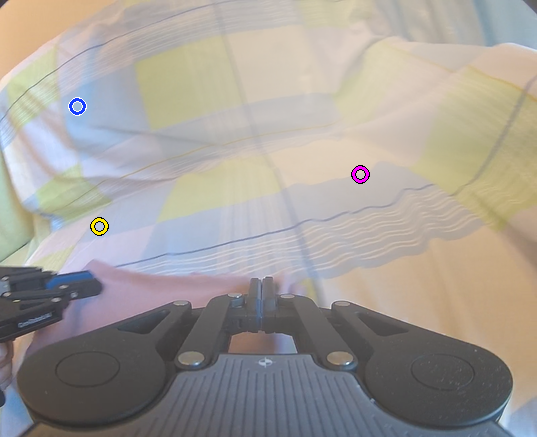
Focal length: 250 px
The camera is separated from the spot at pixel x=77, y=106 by 13 inches.
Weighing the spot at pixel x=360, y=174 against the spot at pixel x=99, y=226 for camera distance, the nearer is the spot at pixel x=360, y=174.
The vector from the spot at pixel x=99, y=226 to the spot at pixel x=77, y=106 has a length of 9 inches.
